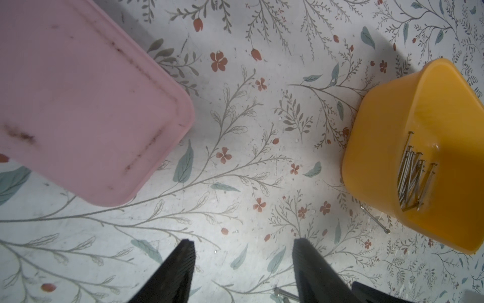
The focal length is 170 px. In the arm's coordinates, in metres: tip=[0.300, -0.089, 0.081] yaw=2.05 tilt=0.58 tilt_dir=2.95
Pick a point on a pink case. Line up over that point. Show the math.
Pink case: pixel (96, 114)
Spot straight below the gripper: (213, 207)
Error right in the picture ≈ -0.076 m
Error up in the picture ≈ 0.071 m
Picture right, in the arm's axes = (cos(yaw), sin(yaw)) = (cos(2.05), sin(2.05)) = (-0.461, 0.887)
Picture up, in the arm's axes = (-sin(yaw), cos(yaw)) = (-0.887, -0.461)
Move = error right × picture right + error up × picture up = -0.076 × (-0.461, 0.887) + 0.071 × (-0.887, -0.461) = (-0.028, -0.100) m
Goal = tip + move = (0.300, -0.089) + (-0.028, -0.100) = (0.272, -0.189) m
Distance to move = √((-0.028)² + (-0.100)²) = 0.104 m
Lined up already (within 0.02 m)? 0.104 ≥ 0.02, so no
